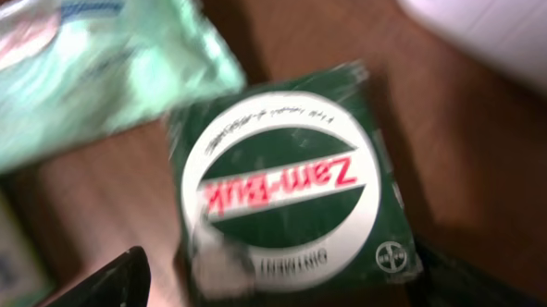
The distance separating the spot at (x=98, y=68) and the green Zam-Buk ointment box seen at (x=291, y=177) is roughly 0.067m.
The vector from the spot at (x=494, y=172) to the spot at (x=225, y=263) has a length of 0.092m.
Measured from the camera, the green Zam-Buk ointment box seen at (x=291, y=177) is 0.084m away.
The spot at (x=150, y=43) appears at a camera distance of 0.090m.
